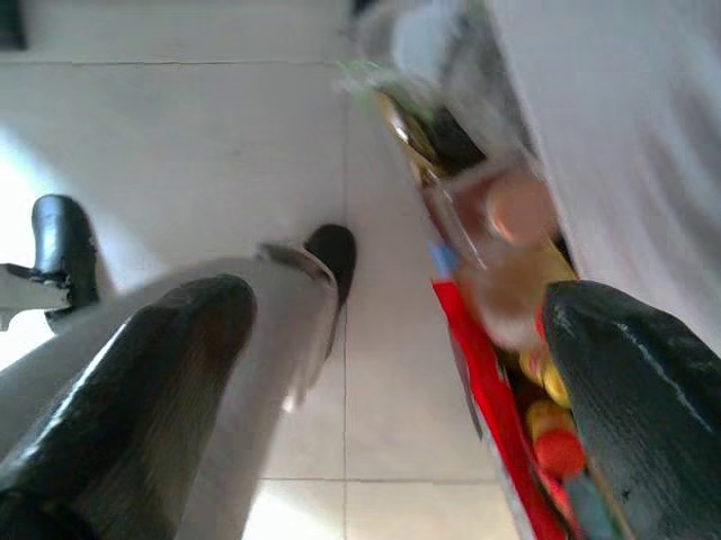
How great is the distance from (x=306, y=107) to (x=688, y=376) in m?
0.615

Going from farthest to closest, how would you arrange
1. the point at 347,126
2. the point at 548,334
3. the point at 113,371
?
1. the point at 347,126
2. the point at 548,334
3. the point at 113,371

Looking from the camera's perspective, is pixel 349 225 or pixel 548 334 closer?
pixel 548 334

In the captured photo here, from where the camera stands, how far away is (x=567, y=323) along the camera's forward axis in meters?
0.090

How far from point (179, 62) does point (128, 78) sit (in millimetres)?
76

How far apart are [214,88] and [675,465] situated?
2.191 ft

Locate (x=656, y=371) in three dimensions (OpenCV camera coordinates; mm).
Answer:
(43, 15, 66)

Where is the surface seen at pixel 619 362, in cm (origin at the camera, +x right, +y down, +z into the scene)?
(4.3, 1.6, 7.4)

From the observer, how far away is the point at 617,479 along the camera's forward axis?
0.248 feet

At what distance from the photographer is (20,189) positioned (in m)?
0.664

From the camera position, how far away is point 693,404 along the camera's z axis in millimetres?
60

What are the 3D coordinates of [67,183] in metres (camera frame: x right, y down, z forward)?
(-0.421, -0.120, 0.658)

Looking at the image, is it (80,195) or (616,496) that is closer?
(616,496)

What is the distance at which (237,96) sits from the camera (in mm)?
623

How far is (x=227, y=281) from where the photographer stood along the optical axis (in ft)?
0.315

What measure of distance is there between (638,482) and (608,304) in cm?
2.9

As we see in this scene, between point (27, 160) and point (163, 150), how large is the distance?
20.4 centimetres

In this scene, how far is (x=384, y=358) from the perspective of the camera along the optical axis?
668mm

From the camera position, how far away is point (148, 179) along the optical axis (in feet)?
2.129

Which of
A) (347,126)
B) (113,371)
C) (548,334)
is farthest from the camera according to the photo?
(347,126)

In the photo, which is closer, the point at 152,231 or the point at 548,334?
the point at 548,334

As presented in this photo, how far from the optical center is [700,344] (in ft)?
0.219
